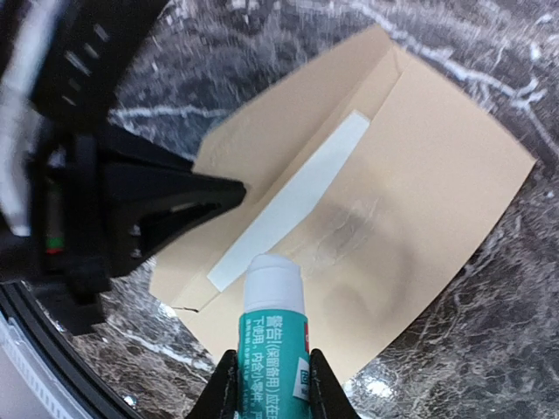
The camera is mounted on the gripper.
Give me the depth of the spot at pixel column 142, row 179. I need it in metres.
0.111 m

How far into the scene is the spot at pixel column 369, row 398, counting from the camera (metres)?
0.146 m

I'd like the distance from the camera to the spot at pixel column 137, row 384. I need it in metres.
0.190 m

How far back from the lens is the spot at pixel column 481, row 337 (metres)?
0.131 m

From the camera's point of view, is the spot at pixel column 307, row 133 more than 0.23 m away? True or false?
False

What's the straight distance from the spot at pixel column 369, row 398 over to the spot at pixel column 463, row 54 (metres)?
0.219 m

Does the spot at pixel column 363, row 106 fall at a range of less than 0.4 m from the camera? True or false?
True

